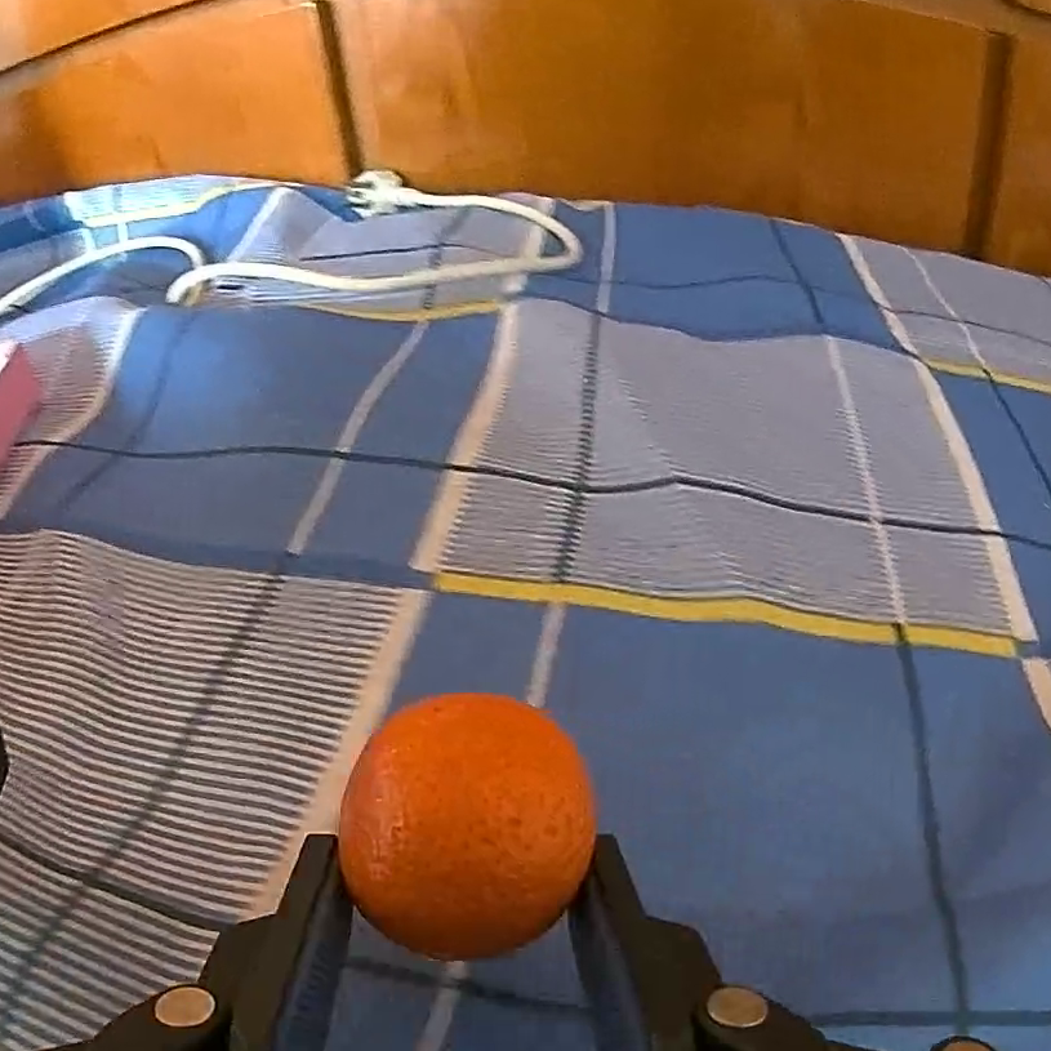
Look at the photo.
Measured side to side, is the orange near (471, 805) larger than 2 in?
A. No B. Yes
A
How far is the orange near (471, 805) from me, looking through this camera?
A. 2.6 in B. 3.9 in
B
